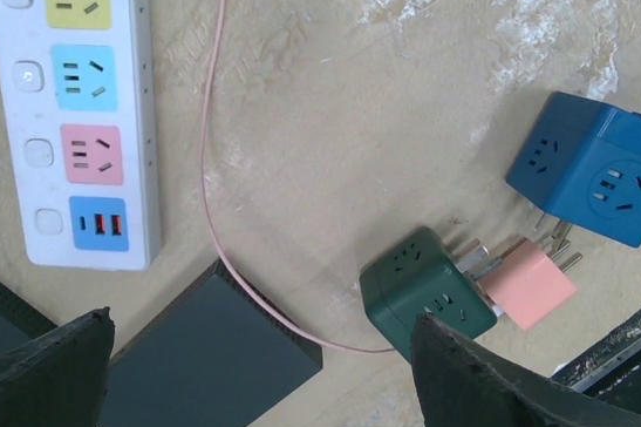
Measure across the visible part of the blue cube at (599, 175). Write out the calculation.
Real size ≈ 5.8 cm
Opposite edges: (573, 224), (632, 113)
Size in pixels = √((632 - 573)² + (224 - 113)²) = 126 px
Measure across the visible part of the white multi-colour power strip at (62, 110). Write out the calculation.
Real size ≈ 8.0 cm
Opposite edges: (6, 114), (153, 106)
Size in pixels = √((153 - 6)² + (114 - 106)²) = 147 px
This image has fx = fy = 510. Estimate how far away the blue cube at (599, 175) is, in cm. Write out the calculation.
Distance = focal length · real size / size in pixels = 510 · 5.8 / 126 = 23.5 cm
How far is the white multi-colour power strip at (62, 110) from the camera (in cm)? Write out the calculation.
Distance = focal length · real size / size in pixels = 510 · 8.0 / 147 = 27.8 cm
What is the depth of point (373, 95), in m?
0.296
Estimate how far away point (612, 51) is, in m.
0.281
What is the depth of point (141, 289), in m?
0.352
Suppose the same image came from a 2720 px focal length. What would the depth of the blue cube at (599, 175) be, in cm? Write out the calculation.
Distance = focal length · real size / size in pixels = 2720 · 5.8 / 126 = 125.2 cm
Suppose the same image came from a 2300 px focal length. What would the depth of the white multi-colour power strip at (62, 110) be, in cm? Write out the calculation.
Distance = focal length · real size / size in pixels = 2300 · 8.0 / 147 = 125.2 cm
